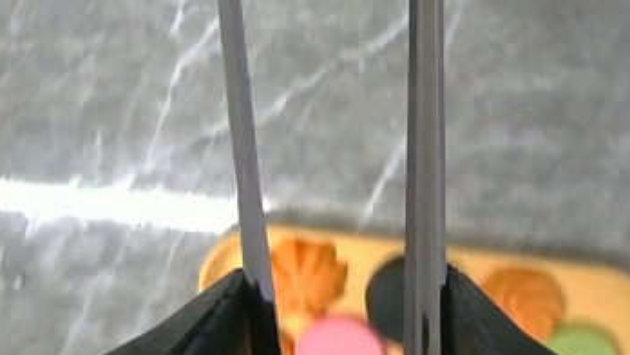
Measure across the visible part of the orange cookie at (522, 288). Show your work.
Actual size ≈ 3.8 cm
Endpoints: (502, 268), (557, 323)
Size in the image = √((557 - 502)² + (323 - 268)²) = 78 px
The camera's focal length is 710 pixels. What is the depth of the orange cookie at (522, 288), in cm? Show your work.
Distance from the camera = focal length · actual size / size in the image = 710 · 3.8 / 78 = 34.6 cm
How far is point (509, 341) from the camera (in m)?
0.102
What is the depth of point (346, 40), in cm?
31.5
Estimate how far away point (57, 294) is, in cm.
36.0
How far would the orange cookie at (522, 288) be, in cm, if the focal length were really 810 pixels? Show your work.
Distance from the camera = focal length · actual size / size in the image = 810 · 3.8 / 78 = 39.5 cm
